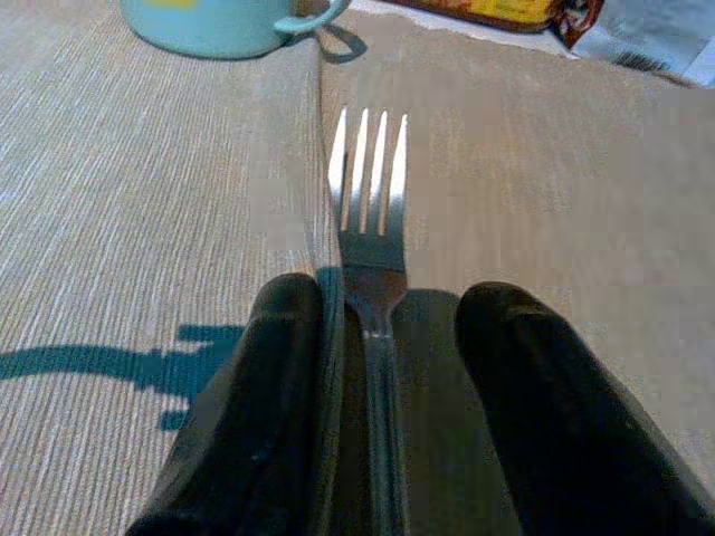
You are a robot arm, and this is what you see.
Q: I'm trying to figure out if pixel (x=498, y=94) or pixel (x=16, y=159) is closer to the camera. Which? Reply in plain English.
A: That's pixel (x=16, y=159).
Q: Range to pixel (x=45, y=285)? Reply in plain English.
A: 10.8 centimeters.
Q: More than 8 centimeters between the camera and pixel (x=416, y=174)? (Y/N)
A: Y.
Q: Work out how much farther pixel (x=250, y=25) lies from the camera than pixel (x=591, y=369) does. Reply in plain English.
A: 10.9 centimeters, approximately.
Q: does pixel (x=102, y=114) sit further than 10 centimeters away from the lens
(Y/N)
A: Y.
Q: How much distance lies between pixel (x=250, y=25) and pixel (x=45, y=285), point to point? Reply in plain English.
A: About 12.6 centimeters, straight-line.
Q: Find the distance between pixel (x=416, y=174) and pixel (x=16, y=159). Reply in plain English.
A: Roughly 12.4 centimeters in a straight line.
